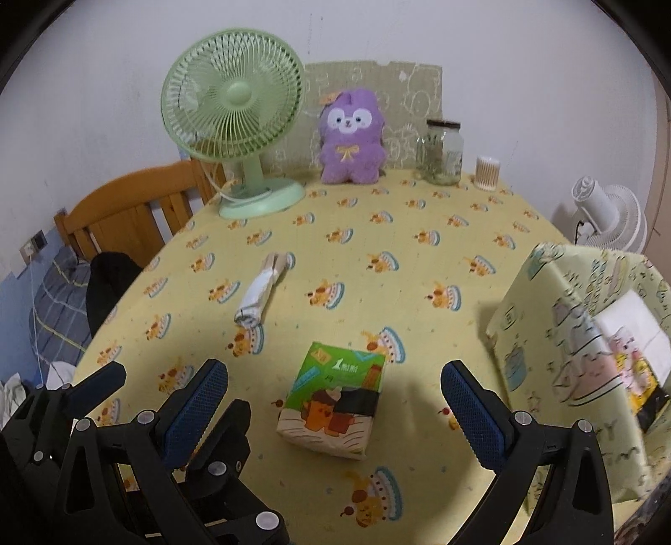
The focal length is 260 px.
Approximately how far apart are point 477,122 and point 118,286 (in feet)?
3.49

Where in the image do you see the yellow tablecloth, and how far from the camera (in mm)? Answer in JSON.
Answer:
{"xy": [378, 235], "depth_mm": 332}

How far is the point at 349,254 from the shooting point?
0.996ft

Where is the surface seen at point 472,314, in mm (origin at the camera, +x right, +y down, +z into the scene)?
(129, 24, 215)

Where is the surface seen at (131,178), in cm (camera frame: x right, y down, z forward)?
(-61.6, -33.5, 55.2)

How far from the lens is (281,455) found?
0.14 meters

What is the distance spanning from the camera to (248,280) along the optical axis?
0.28 m

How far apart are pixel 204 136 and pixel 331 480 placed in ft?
1.31

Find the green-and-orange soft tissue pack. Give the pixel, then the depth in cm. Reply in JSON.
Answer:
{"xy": [334, 394], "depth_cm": 14.7}

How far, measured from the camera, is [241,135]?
304 millimetres

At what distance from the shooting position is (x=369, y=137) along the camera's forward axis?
44.6cm

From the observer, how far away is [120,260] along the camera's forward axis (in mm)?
576

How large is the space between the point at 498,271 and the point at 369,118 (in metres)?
0.39

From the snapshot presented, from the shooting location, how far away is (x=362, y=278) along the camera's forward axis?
0.879 ft

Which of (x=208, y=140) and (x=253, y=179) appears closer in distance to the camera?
(x=208, y=140)

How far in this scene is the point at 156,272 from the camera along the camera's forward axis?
1.044 feet

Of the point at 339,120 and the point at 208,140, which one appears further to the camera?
the point at 339,120

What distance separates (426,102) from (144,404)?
718mm

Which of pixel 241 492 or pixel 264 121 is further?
pixel 264 121
